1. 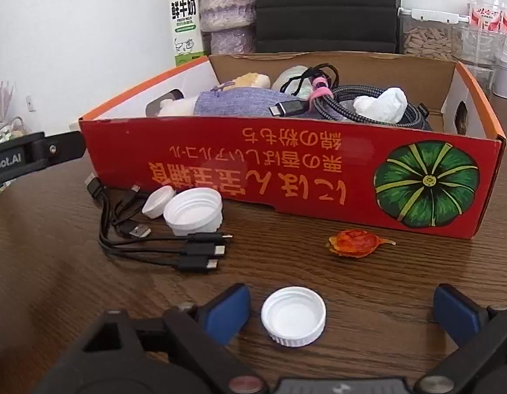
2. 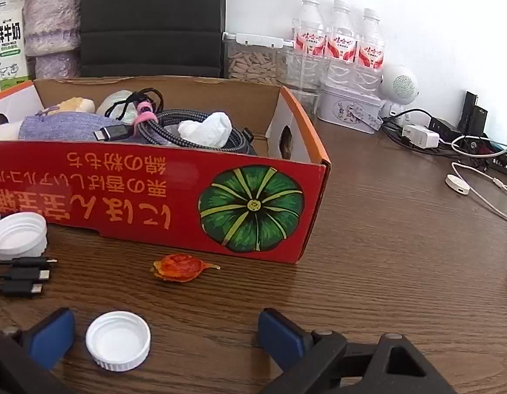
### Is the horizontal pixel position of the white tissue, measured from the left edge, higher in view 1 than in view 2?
yes

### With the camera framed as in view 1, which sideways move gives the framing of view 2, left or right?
right

